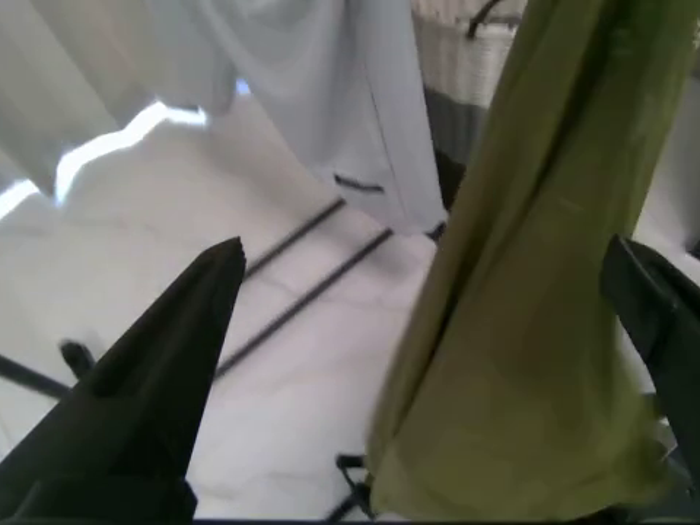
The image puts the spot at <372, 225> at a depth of 108.2 centimeters.
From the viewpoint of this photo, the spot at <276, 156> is 122.6 centimeters away.
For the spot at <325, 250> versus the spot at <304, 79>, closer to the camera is the spot at <304, 79>.
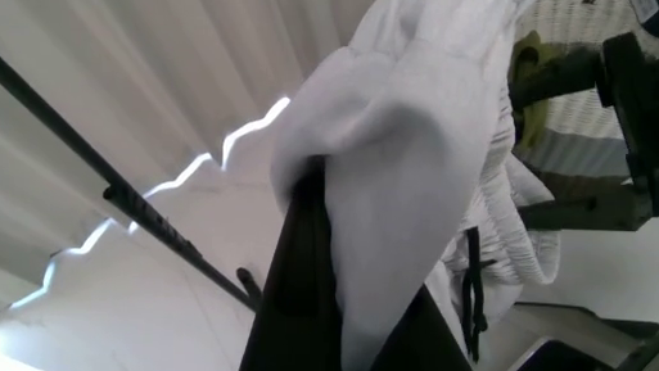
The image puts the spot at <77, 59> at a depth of 107.3 centimeters.
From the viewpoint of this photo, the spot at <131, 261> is 139.2 centimeters away.
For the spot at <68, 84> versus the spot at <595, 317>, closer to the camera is the spot at <595, 317>.
